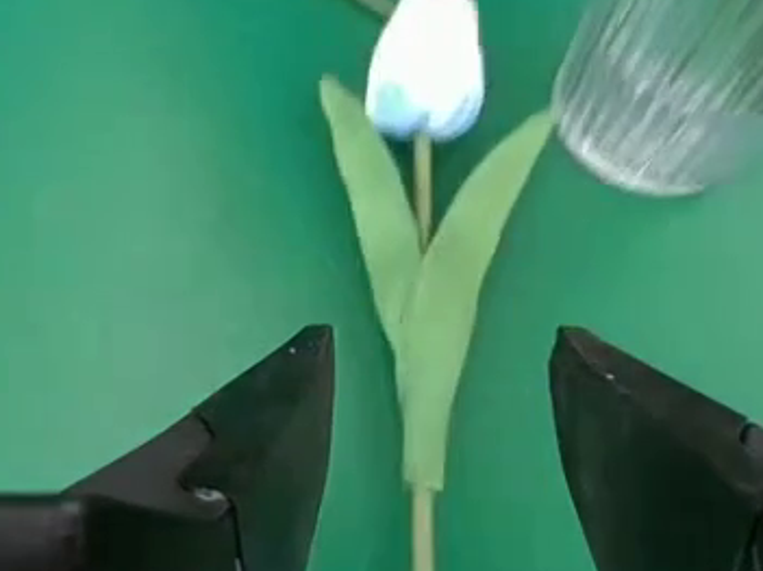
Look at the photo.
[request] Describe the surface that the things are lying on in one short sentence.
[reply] They are on a smooth, plain green surface.
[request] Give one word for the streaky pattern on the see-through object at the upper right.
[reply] Lines
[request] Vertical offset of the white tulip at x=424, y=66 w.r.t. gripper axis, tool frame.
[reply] 32 mm up.
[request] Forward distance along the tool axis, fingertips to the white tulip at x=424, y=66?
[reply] About 106 mm.
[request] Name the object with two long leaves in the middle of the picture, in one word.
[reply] Tulip
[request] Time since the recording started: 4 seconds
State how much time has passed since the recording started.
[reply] 4 seconds
